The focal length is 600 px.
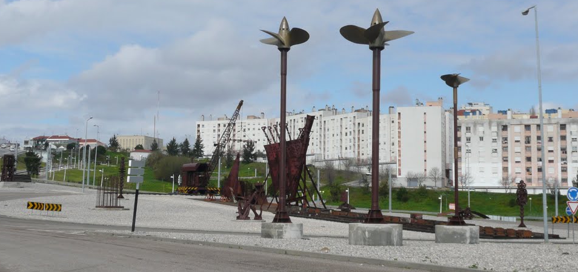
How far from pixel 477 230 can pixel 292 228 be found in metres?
6.55

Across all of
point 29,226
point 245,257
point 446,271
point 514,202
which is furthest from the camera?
point 514,202

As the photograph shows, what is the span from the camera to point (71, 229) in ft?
80.9

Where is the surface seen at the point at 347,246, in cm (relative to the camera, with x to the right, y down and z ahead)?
(158, 298, 1629)

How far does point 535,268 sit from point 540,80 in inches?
760

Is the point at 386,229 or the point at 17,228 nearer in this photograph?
the point at 386,229

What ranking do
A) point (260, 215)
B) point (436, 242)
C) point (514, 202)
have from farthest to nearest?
point (514, 202) → point (260, 215) → point (436, 242)

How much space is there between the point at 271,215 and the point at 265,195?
26.4 ft

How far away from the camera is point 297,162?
4097cm

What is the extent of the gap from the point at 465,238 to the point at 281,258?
8.88 meters

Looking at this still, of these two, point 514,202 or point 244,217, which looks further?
point 514,202

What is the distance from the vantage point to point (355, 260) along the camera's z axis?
43.8ft

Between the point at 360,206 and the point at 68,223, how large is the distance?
53358 millimetres

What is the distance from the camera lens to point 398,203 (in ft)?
262

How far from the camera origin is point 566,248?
19.4 metres

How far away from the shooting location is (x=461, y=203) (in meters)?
79.0

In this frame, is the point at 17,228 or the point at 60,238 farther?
the point at 17,228

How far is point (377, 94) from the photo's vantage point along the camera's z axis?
18.1 meters

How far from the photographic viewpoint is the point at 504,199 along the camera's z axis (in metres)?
77.2

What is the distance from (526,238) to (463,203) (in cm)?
5028

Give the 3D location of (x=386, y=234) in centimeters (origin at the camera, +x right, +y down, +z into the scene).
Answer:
(270, 273, 1679)

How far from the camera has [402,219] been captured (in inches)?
1371

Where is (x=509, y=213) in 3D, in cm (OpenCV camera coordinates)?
(2598, 915, 7141)
